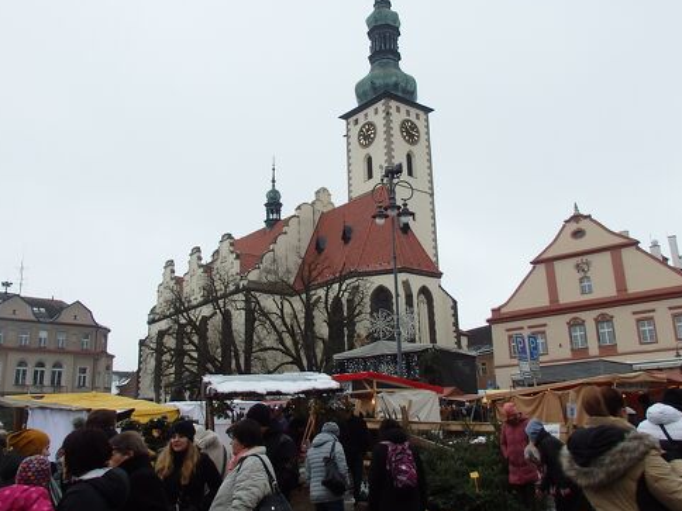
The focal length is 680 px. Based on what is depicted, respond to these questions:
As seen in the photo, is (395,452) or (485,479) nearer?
(395,452)

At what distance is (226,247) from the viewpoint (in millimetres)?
50970

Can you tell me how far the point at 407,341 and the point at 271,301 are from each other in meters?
12.2

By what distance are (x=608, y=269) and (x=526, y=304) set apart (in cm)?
501

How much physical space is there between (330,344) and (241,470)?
103 ft

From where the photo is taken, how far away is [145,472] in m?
4.36

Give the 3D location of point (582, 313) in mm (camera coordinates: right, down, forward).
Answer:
(12931, 3079, 36860)

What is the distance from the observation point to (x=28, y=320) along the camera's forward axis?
5891 centimetres

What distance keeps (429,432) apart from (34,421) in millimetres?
8000

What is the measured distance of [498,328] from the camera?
40184 mm

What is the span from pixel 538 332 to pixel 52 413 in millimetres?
29596

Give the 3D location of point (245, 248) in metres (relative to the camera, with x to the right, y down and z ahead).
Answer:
(-7.72, -0.58, 55.48)

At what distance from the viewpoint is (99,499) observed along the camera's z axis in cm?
350

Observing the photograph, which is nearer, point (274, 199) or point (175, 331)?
point (175, 331)

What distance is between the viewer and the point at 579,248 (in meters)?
37.5

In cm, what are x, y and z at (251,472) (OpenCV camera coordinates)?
(-63, 153, 489)

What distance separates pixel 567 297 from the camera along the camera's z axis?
124 ft

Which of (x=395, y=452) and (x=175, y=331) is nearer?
(x=395, y=452)

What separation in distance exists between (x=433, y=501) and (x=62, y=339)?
58.5 metres

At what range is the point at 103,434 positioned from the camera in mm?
3718

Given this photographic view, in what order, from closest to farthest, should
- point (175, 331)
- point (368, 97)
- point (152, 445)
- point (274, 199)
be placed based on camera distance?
point (152, 445) < point (175, 331) < point (368, 97) < point (274, 199)

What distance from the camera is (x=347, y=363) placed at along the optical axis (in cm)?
3105

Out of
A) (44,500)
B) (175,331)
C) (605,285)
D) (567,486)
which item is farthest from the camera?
(175,331)
